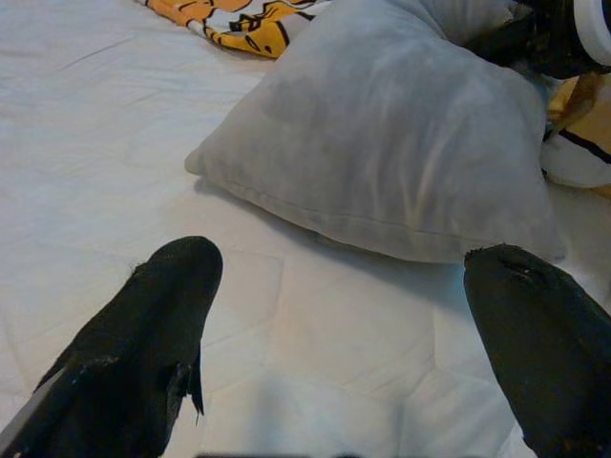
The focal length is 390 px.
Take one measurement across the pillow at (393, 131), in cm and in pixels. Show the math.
Real span ≈ 22.5 cm
Endpoints: (215, 131), (543, 131)
Span in the image = 543 − 215 = 328 px
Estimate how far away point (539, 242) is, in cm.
20.2
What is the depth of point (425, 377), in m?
0.261
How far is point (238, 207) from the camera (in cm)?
34.2
